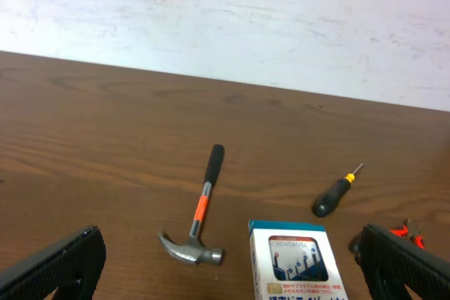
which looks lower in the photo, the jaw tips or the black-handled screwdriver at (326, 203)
The jaw tips.
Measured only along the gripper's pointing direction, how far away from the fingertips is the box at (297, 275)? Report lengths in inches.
About 3.9 in.
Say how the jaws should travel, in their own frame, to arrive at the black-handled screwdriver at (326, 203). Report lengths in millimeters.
115 mm right / 119 mm down / 190 mm forward.
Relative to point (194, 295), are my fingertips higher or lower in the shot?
Higher.
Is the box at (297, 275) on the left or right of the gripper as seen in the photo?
Right.
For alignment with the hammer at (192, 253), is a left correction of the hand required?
Yes.
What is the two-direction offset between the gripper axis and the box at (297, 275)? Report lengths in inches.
2.4 in right / 5.1 in down.
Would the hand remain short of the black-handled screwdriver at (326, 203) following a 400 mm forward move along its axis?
No.
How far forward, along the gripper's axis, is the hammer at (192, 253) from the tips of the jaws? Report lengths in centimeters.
About 11.8 cm.
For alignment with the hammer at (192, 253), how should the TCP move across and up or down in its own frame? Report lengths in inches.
1.3 in left / 4.9 in down.
